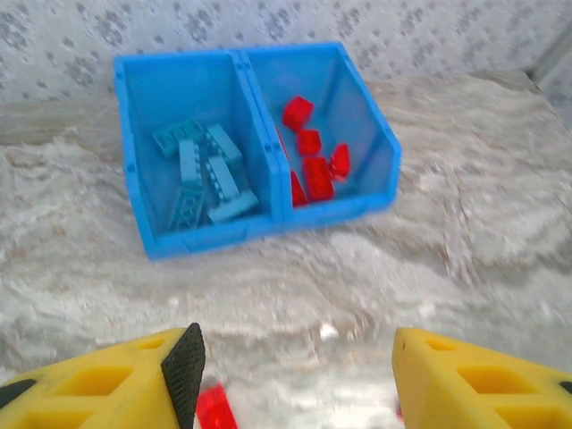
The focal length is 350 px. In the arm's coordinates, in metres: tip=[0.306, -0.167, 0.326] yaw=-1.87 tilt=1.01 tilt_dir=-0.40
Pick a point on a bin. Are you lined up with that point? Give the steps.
Bin: pixel (211, 236)
Where the gripper would land if it went straight down: (246, 409)
Offset right in the picture ~ -0.052 m
Offset up in the picture ~ 0.164 m
Picture right, in the arm's axes = (cos(yaw), sin(yaw)) = (cos(-1.87), sin(-1.87)) = (-0.295, -0.956)
Picture up, in the arm's axes = (-sin(yaw), cos(yaw)) = (0.956, -0.295)
Move = offset right * picture right + offset up * picture up = -0.052 * (-0.295, -0.956) + 0.164 * (0.956, -0.295) = (0.172, 0.001) m
Goal = tip + move = (0.306, -0.167) + (0.172, 0.001) = (0.478, -0.166) m
Length of the move = sqrt(0.172**2 + 0.001**2) = 0.172 m
Lined up (within 0.02 m)? 0.172 >= 0.02, so no
